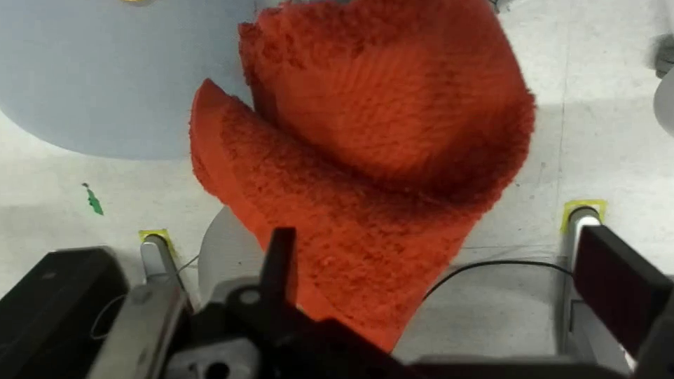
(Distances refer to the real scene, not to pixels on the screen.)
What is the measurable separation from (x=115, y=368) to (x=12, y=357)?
1.243 meters

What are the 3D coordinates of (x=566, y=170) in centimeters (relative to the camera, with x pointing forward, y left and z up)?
(113.4, -51.1, 4.2)

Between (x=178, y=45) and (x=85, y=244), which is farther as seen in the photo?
(x=85, y=244)

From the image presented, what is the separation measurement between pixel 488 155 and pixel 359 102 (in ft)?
0.164

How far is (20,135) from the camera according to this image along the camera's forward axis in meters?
1.312

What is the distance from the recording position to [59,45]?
0.666 metres

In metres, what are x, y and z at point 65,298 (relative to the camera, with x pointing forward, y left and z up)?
(1.266, 0.661, -0.265)

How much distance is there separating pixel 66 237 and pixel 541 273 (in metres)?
1.281

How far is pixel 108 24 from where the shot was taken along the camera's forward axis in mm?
644

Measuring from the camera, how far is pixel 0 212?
1.448 meters

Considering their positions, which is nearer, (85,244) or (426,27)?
(426,27)

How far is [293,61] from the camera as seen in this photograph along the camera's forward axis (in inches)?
7.20

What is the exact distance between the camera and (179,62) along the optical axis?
65.4 cm

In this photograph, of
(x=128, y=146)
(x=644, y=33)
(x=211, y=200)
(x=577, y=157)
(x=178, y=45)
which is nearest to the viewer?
(x=178, y=45)

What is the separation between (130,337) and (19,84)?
0.740 meters

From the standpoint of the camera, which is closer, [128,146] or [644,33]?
[128,146]

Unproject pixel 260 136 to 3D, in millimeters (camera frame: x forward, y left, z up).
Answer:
(195, 29, 20)

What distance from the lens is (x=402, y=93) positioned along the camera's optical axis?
0.571 ft

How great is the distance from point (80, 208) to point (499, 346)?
119.5 cm

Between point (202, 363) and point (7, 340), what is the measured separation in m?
1.267

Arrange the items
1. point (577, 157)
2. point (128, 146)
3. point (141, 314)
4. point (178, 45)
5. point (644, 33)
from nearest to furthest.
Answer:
point (141, 314) < point (178, 45) < point (128, 146) < point (644, 33) < point (577, 157)

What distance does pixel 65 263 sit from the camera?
1.396 meters

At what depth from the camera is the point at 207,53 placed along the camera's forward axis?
0.645m
